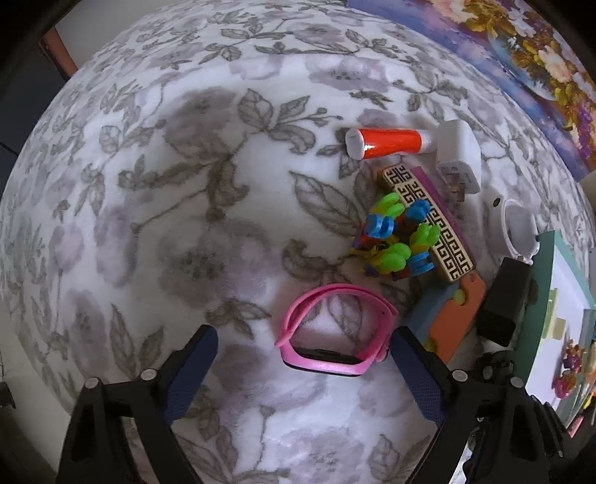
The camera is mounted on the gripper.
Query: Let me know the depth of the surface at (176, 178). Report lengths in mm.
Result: 129 millimetres
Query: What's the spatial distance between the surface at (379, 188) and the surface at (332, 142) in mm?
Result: 44 millimetres
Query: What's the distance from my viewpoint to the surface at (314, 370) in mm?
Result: 105 millimetres
